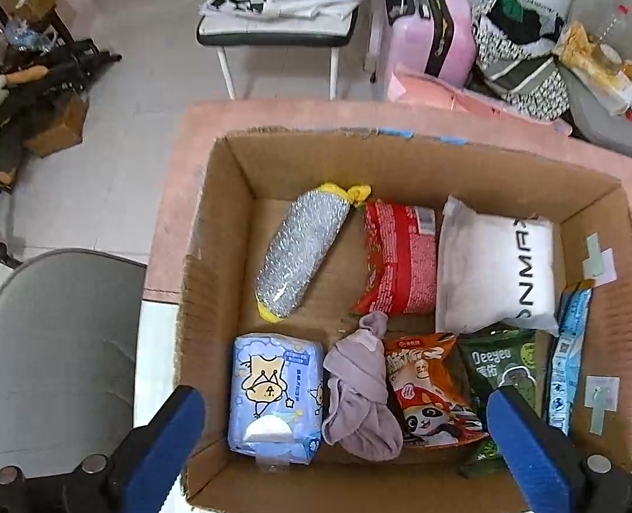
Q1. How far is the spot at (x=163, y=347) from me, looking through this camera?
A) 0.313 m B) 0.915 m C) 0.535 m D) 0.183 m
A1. A

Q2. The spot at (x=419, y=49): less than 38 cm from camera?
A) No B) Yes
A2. A

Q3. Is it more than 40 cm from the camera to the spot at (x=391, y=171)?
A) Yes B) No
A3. B

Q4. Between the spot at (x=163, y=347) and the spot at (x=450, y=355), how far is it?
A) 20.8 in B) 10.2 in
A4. B

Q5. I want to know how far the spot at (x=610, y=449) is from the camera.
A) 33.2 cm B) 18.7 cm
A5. B

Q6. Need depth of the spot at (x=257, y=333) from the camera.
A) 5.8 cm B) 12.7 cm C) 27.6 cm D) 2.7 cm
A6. C

